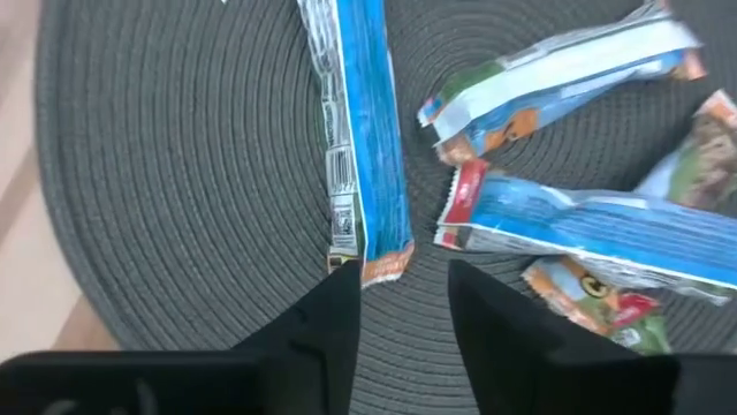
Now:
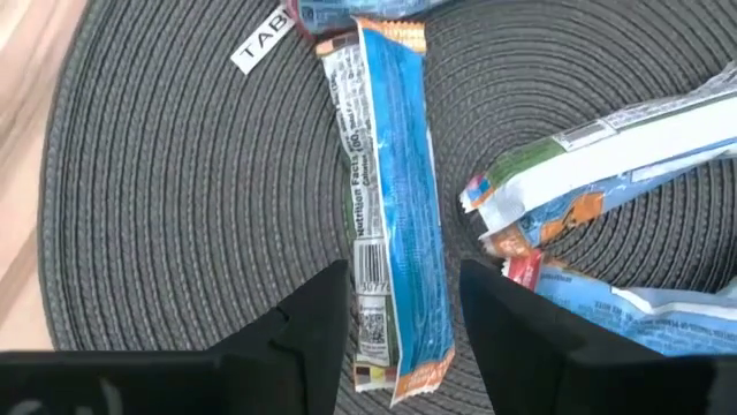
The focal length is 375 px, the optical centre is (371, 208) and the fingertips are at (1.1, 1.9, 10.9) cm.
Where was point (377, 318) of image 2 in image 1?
[346, 214]
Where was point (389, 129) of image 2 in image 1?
[354, 49]
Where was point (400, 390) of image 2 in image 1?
[367, 275]
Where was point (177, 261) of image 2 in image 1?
[169, 172]
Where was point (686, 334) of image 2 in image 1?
[597, 218]
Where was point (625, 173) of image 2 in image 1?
[556, 89]
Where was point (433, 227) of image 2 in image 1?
[393, 135]
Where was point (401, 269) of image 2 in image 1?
[366, 172]
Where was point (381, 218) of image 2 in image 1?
[348, 129]
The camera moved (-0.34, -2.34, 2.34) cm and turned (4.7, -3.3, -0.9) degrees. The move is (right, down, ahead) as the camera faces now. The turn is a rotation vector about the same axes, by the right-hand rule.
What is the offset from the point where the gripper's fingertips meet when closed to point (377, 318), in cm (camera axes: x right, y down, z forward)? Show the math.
Same point in image 1: (346, 214)
Lens distortion: small
Corrected for the turn = (346, 214) rotated by (-4.7, 3.3, 0.9) degrees = (367, 245)
Disparity in y = 245 - 318 = -73 px
Pixels from centre = 245 - 208 = 37 px
Depth = (focal length × move down - pixels from centre × move ahead) / disparity = (375 × (-2.34) - 37 × 2.34) / (-73) = (-877.5 - 86.58) / (-73) = -964.08 / (-73) = 13.2 cm
Right of the camera = (x - centre x) × depth / focal length = (377 - 371) × 13.2 / 375 = 0.2 cm
Down from the camera = (y - centre y) × depth / focal length = (318 - 208) × 13.2 / 375 = 3.9 cm
From the fingertips = (right, down, depth) - fingertips = (0.2, 3.9, 13.2) - (1.1, 1.9, 10.9) = (-0.9, 2.0, 2.3) cm
Between the fingers? no
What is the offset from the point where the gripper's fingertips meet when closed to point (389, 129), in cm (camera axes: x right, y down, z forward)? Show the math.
Same point in image 1: (354, 49)
Lens distortion: small
Corrected for the turn = (354, 49) rotated by (-4.7, 3.3, 0.9) degrees = (378, 84)
Disparity in y = 84 - 129 = -45 px
Pixels from centre = 84 - 208 = -124 px
Depth = (focal length × move down - pixels from centre × move ahead) / disparity = (375 × (-2.34) - (-124) × 2.34) / (-45) = (-877.5 - (-290.16)) / (-45) = -587.34 / (-45) = 13.1 cm
Right of the camera = (x - centre x) × depth / focal length = (389 - 371) × 13.1 / 375 = 0.6 cm
Down from the camera = (y - centre y) × depth / focal length = (129 - 208) × 13.1 / 375 = -2.8 cm
From the fingertips = (right, down, depth) - fingertips = (0.6, -2.8, 13.1) - (1.1, 1.9, 10.9) = (-0.5, -4.7, 2.2) cm
Between the fingers? no
